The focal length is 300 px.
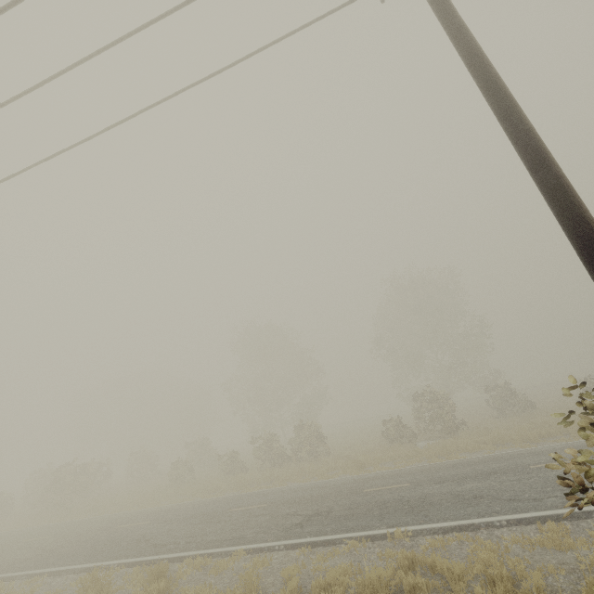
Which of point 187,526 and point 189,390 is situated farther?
point 189,390

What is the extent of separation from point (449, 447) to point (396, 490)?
758cm

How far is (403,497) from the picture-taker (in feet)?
32.4

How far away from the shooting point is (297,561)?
7.52 m

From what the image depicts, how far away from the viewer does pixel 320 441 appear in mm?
22188

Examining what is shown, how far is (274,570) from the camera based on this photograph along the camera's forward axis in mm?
7453

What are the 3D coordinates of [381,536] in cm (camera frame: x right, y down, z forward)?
(224, 631, 782)

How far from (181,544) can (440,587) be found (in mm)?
8537

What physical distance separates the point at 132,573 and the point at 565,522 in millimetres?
11634

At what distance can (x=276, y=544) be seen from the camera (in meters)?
8.59

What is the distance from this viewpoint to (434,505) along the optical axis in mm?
8812

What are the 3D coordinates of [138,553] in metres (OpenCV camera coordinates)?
(-5.38, 8.72, 10.09)

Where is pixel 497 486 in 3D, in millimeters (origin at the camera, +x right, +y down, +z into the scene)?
(6161, 5846, 9148)

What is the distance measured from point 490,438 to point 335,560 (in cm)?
1358

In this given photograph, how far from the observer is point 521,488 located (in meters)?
8.66

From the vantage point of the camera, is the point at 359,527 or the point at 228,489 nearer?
the point at 359,527

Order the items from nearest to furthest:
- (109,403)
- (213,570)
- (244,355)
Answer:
(213,570)
(244,355)
(109,403)

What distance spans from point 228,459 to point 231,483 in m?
2.60

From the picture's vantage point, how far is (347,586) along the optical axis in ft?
20.0

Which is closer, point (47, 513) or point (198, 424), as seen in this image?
point (47, 513)

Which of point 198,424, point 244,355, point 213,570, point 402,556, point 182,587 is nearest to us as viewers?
point 402,556

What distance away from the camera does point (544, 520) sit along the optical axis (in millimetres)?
6977
